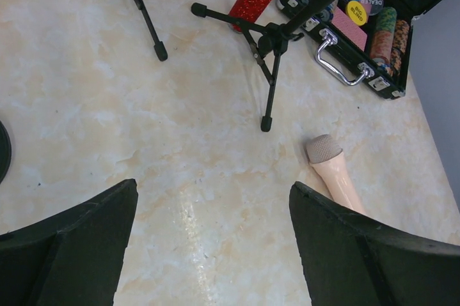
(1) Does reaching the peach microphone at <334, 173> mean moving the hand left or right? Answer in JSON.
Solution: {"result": "right"}
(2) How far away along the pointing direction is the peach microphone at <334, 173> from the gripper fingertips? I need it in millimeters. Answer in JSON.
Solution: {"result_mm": 148}
